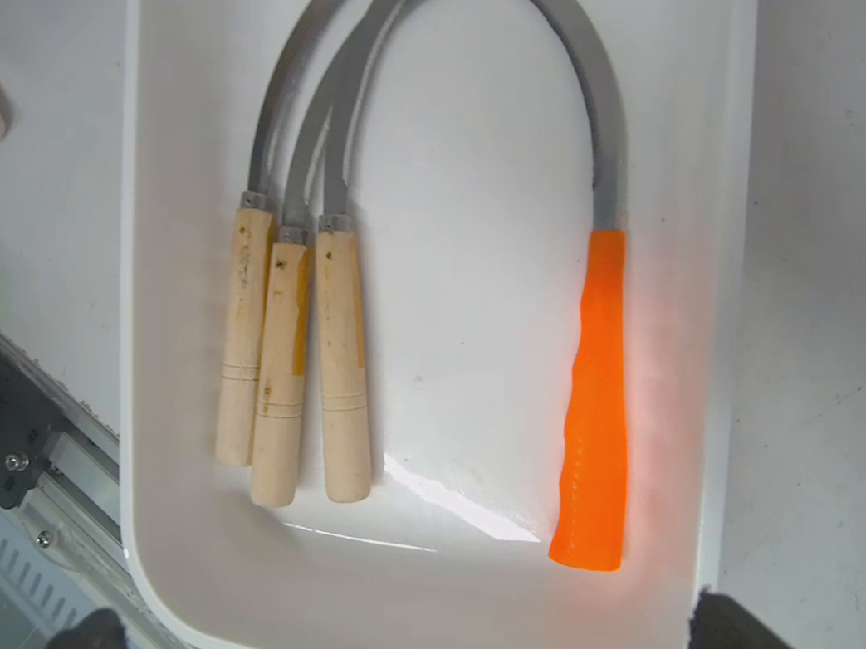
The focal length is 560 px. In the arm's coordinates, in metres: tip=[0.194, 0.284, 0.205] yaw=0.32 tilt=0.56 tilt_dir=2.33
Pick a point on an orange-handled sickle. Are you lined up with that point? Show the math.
Orange-handled sickle: at (589, 539)
Where the gripper would land: (462, 433)
Offset right in the picture ≈ 0.055 m
Offset up in the picture ≈ -0.038 m
Picture right, in the arm's axes = (cos(yaw), sin(yaw)) = (cos(0.32), sin(0.32)) = (0.949, 0.315)
Picture up, in the arm's axes = (-sin(yaw), cos(yaw)) = (-0.315, 0.949)
Move = offset right · picture right + offset up · picture up = 0.055 · (0.949, 0.315) + (-0.038) · (-0.315, 0.949) = (0.064, -0.019) m
New position = tip + move = (0.194, 0.284) + (0.064, -0.019) = (0.258, 0.265) m
Distance to move = √(0.064² + (-0.019)²) = 0.067 m
Lined up (within 0.02 m)? 0.067 ≥ 0.02, so no
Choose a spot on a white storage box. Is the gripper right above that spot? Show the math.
White storage box: at (406, 594)
Where the gripper would land: (462, 433)
Offset right in the picture ≈ -0.027 m
Offset up in the picture ≈ -0.071 m
Picture right, in the arm's axes = (cos(yaw), sin(yaw)) = (cos(0.32), sin(0.32)) = (0.949, 0.315)
Picture up, in the arm's axes = (-sin(yaw), cos(yaw)) = (-0.315, 0.949)
Move = offset right · picture right + offset up · picture up = -0.027 · (0.949, 0.315) + (-0.071) · (-0.315, 0.949) = (-0.003, -0.076) m
New position = tip + move = (0.194, 0.284) + (-0.003, -0.076) = (0.191, 0.208) m
Distance to move = √((-0.003)² + (-0.076)²) = 0.076 m
Lined up (within 0.02 m)? 0.076 ≥ 0.02, so no
